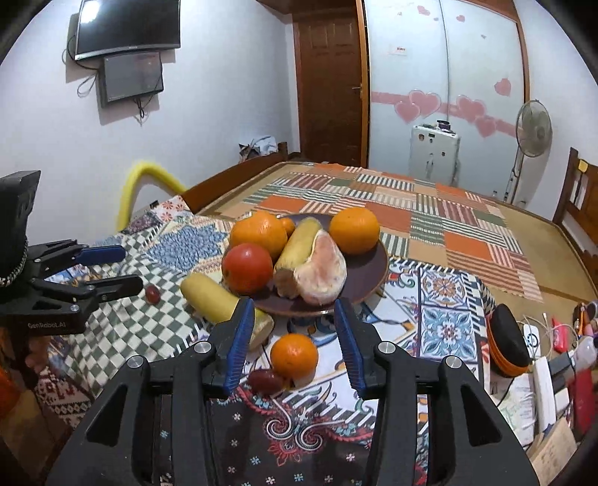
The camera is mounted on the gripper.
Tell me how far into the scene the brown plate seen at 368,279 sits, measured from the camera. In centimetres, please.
The brown plate seen at 368,279 sits about 23.5 cm away.
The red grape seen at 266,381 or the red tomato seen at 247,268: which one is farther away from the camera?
The red tomato is farther.
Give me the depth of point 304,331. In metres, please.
About 0.207 m.
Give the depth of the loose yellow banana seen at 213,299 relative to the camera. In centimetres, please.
Roughly 20.1 cm from the viewpoint.
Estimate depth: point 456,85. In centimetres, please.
Approximately 115.8 cm.
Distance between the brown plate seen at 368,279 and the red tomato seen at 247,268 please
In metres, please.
Roughly 0.125 m.
